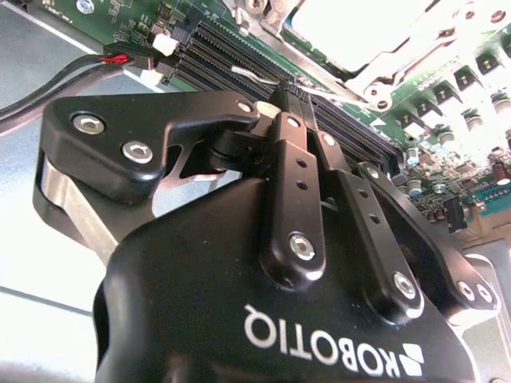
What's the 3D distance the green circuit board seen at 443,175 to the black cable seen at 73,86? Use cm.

As the crow flies, the green circuit board seen at 443,175 to the black cable seen at 73,86 is 20.7 cm.

